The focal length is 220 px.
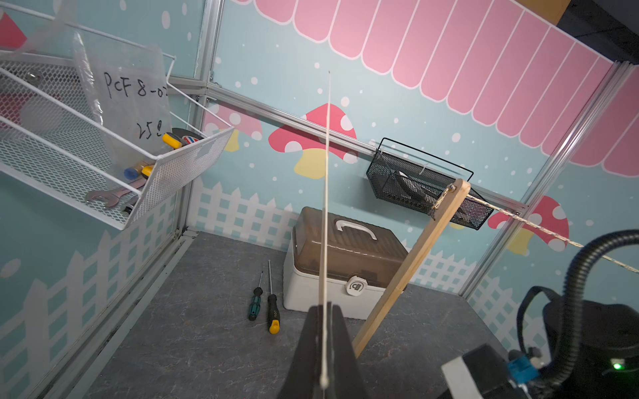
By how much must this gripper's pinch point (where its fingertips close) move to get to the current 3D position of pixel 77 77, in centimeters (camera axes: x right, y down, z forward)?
(-25.0, -16.1, 13.1)

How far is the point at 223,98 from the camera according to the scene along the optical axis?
616 millimetres

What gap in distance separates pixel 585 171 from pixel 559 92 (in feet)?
0.872

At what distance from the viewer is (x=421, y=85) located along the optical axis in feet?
2.311

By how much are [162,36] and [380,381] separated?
2.667 feet

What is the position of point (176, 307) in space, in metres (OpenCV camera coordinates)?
(-0.325, 0.238, 0.496)

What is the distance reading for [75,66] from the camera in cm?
22.2

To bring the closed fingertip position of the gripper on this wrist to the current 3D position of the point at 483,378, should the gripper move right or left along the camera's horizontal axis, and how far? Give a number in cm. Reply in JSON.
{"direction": "right", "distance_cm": 12.4}

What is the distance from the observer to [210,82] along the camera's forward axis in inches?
23.87

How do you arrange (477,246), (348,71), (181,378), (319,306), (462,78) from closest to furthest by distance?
(319,306)
(181,378)
(348,71)
(462,78)
(477,246)

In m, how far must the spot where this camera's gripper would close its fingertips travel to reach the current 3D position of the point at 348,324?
0.610

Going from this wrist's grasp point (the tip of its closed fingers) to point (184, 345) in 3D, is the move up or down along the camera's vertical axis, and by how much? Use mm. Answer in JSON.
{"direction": "down", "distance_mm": 229}

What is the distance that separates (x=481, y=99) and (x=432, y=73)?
197 millimetres

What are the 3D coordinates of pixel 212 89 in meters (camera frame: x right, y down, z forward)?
(-0.302, -0.267, 0.609)

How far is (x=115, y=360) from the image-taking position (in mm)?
383

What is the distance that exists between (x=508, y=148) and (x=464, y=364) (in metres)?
0.884

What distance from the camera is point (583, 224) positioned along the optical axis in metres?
0.718

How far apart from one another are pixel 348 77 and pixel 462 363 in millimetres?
672

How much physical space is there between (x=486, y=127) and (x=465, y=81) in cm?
17.5

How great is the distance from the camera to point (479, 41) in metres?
0.678

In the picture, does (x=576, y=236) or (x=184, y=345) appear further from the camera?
(x=576, y=236)

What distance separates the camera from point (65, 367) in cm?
37.4

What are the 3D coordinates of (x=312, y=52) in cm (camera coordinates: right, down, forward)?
(-3.0, -37.7, 63.7)

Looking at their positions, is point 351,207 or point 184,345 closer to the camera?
point 184,345

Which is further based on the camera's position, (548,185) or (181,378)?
(548,185)

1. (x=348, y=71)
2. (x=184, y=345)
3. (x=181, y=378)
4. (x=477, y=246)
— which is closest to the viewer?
(x=181, y=378)

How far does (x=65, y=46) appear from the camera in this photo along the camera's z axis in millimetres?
222
